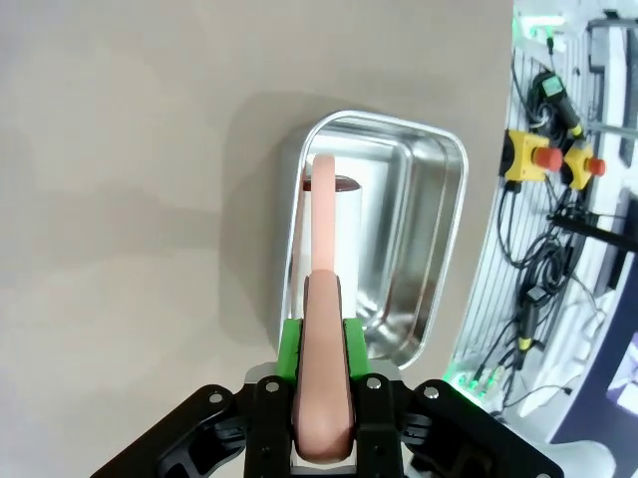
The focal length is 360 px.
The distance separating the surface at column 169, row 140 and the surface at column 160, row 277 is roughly 0.09 metres.
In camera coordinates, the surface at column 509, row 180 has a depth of 0.55 metres.
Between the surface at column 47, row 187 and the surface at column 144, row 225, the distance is 0.07 metres.
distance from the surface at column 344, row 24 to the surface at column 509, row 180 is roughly 0.45 metres
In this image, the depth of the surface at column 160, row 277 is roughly 0.23 metres.
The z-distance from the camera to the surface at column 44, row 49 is 0.15 metres.
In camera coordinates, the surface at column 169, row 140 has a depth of 0.20 metres.
